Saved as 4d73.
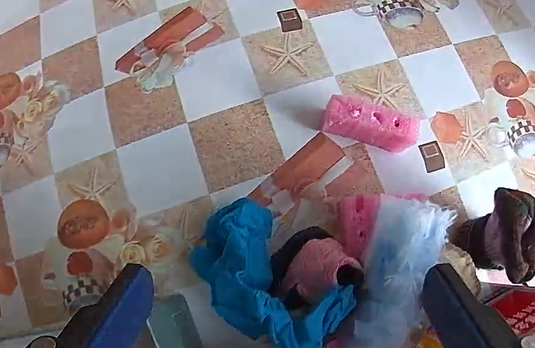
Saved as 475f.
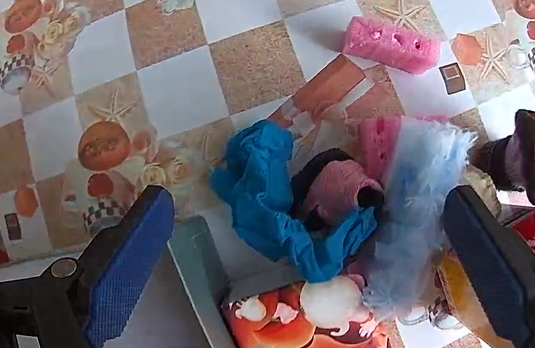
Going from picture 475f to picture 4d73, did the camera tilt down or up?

up

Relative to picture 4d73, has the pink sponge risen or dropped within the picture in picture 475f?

risen

